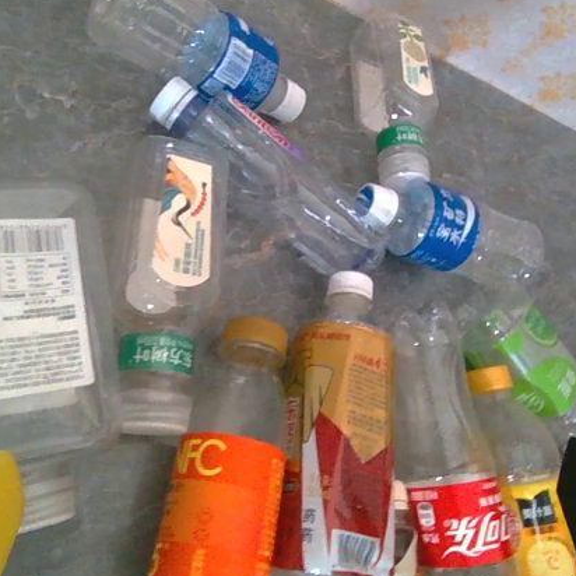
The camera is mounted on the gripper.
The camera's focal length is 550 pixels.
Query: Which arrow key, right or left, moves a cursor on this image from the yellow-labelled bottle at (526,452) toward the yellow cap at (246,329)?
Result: left
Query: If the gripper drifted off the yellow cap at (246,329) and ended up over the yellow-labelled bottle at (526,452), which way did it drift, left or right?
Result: right
